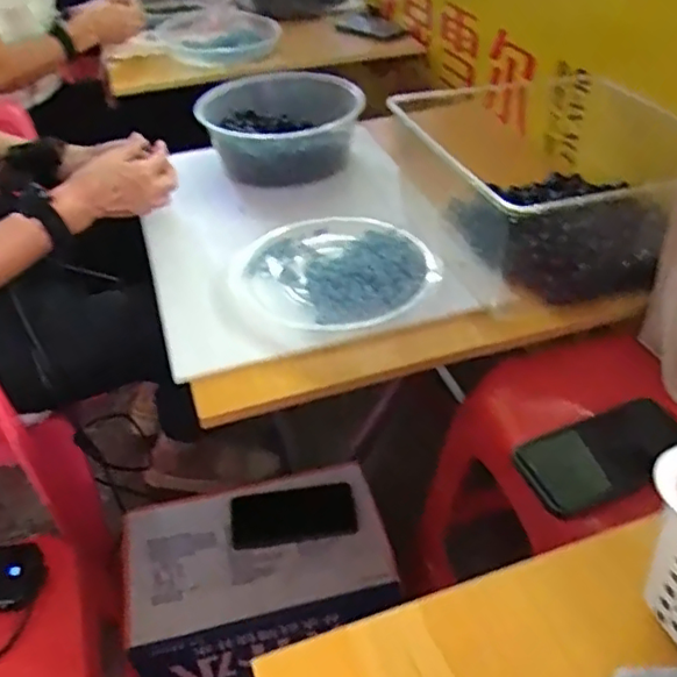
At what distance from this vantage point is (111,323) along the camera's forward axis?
81.8 centimetres

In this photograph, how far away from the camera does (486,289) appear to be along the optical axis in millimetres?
739

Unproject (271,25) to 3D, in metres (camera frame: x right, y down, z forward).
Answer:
(-0.140, -0.656, 1.429)

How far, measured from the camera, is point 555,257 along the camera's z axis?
0.80 meters

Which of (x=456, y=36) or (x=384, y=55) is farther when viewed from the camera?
(x=384, y=55)

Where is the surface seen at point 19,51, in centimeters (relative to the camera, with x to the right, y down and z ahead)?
(-60.3, -54.2, 128.9)

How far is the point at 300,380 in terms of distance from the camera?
0.67 meters

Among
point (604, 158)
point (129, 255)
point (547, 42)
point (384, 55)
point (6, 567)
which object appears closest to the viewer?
point (6, 567)

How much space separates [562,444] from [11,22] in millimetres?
1475

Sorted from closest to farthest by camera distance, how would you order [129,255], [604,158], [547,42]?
[129,255] → [604,158] → [547,42]

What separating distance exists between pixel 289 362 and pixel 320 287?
0.11 m

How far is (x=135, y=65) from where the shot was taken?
1.25 meters

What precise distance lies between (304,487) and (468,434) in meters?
0.32

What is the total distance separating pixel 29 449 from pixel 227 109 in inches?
22.07

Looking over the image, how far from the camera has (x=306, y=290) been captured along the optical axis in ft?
2.53

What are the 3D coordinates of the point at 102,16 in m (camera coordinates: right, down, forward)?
(-0.441, -0.602, 1.277)

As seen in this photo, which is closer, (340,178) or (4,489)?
(340,178)

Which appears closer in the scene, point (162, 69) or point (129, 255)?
point (129, 255)

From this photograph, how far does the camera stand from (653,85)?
2084 millimetres

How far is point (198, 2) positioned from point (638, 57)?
1.29 meters

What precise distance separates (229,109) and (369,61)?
56.7 cm

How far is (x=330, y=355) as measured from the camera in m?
0.70

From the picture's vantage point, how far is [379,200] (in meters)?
1.08
